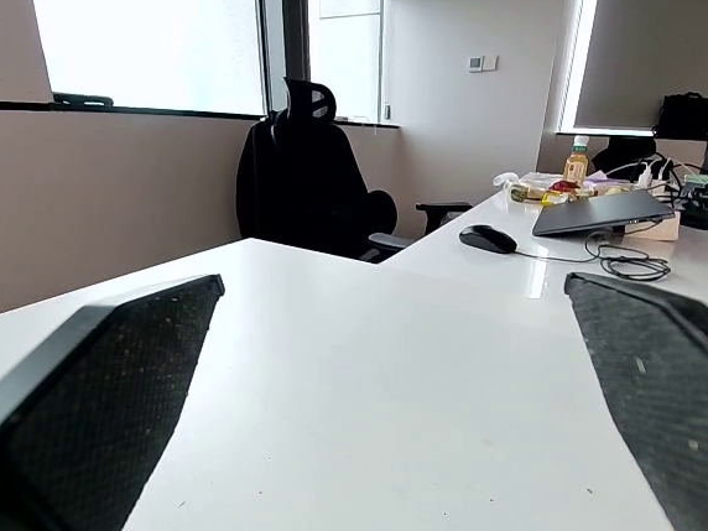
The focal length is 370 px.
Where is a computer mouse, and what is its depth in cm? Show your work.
Pixel: (487, 240)
Endpoints: (462, 230), (516, 246)
Apparent size = √((516 − 462)² + (246 − 230)²) = 56 px
Physical size ≈ 9.8 cm
Distance from the camera = focal length × physical size ÷ apparent size = 370 × 9.8 ÷ 56 = 64.8 cm
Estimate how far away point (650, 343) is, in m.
0.066
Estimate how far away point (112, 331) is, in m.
0.060
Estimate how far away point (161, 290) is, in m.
0.074
